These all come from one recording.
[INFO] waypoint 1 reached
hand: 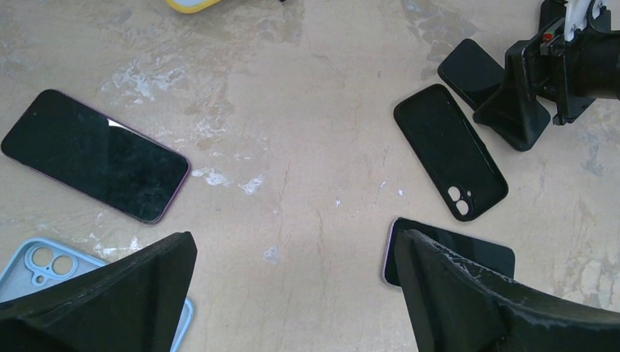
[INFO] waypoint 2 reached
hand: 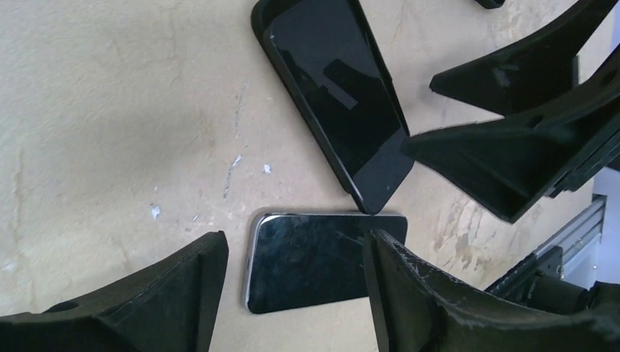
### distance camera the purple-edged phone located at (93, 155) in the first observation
12.4 inches

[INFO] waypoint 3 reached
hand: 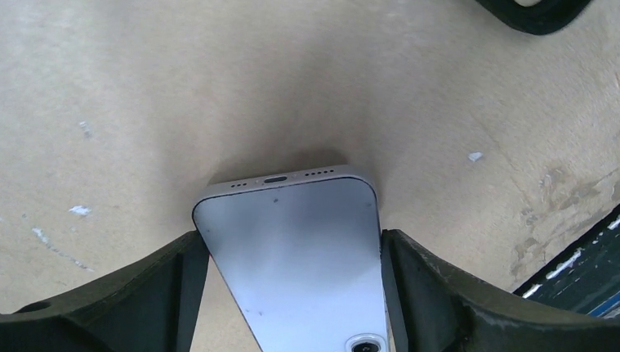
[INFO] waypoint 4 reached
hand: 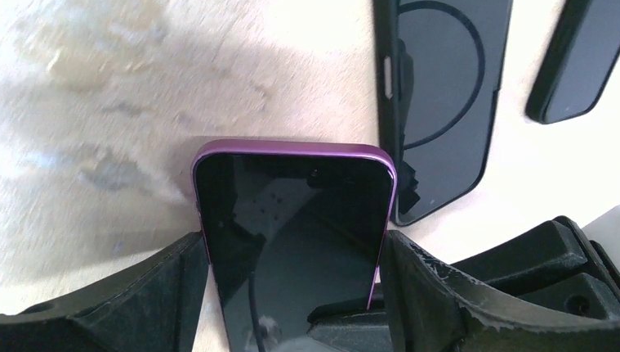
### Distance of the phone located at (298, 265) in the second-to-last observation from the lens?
5.9 inches

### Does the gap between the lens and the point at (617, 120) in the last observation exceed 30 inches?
no

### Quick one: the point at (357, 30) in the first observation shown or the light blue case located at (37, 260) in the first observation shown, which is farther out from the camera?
the point at (357, 30) in the first observation shown

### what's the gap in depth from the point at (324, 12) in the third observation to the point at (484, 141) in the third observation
1.4 inches

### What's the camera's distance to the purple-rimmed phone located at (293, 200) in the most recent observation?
5.1 inches

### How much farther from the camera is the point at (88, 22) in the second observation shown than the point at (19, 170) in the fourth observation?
2.1 inches

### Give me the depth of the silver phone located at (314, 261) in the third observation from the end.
10.0 inches

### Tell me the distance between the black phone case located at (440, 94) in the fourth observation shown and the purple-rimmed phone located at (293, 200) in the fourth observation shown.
3.7 inches

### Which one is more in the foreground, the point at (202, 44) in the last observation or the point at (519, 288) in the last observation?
the point at (202, 44) in the last observation

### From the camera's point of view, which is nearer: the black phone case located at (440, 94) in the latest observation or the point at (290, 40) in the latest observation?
the point at (290, 40) in the latest observation

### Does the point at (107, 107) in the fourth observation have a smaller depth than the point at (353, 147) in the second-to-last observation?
yes

